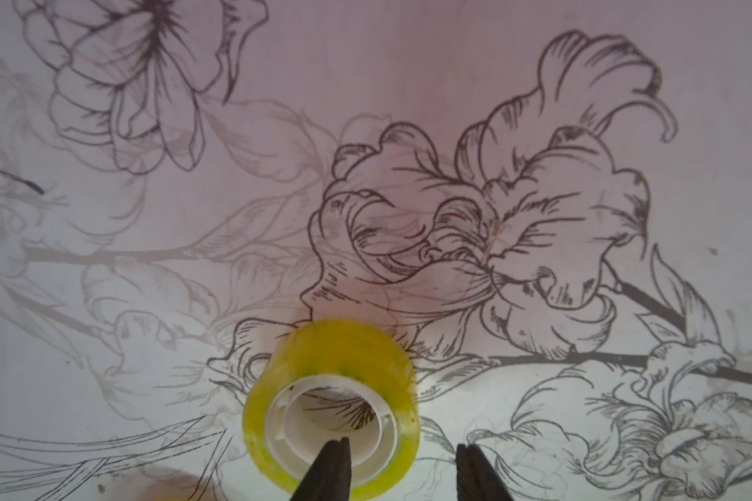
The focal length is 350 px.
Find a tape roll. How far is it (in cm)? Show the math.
Location: (339, 367)
Edge pixels: (249, 394), (418, 422)
Apparent span = √((418 - 249)² + (422 - 394)²) = 171 px
Actual span ≈ 4.4 cm
Depth = focal length · actual span / apparent span = 350 · 4.4 / 171 = 9.0 cm
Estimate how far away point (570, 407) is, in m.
0.111
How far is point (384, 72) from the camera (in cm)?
8.2
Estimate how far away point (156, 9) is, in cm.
7.8
